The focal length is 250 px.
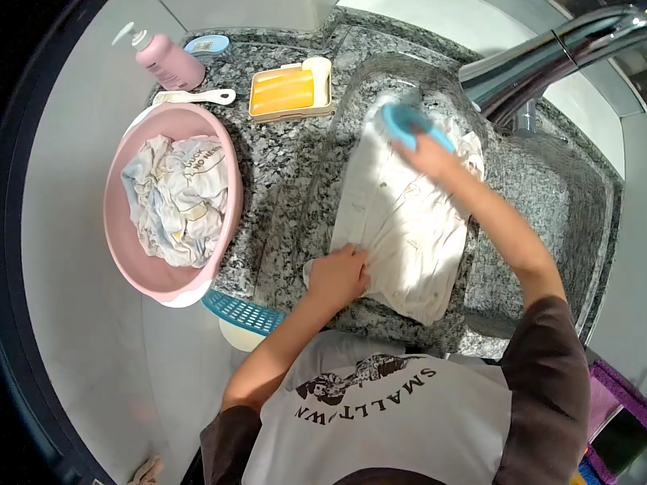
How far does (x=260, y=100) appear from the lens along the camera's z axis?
330mm

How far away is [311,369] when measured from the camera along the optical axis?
415 mm

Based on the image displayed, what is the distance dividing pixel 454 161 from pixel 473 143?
0.136m

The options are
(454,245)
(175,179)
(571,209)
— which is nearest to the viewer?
(175,179)

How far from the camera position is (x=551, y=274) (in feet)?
0.691

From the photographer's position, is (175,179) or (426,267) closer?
(175,179)

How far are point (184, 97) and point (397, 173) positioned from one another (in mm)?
417

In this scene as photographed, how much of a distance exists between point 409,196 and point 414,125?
0.129 metres

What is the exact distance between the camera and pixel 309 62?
30.4 centimetres

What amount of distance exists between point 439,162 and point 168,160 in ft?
1.354

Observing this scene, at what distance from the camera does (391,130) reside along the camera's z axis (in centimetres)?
37.1

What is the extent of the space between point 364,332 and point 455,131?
16.46 inches

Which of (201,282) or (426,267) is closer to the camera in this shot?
(201,282)

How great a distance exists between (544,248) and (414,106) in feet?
1.197

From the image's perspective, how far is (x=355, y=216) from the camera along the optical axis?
1.364 feet

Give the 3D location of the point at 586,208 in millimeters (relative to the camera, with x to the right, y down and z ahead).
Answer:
(709, -104, 383)

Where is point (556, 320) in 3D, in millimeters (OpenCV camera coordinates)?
(225, 78, 154)

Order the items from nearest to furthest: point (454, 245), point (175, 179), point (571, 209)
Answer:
point (175, 179) → point (454, 245) → point (571, 209)

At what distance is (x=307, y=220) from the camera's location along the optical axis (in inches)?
16.14

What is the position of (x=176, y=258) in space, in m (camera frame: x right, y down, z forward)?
(-0.208, 0.021, 0.304)

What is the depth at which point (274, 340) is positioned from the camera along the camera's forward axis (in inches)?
12.48

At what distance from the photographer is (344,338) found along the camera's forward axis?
437mm
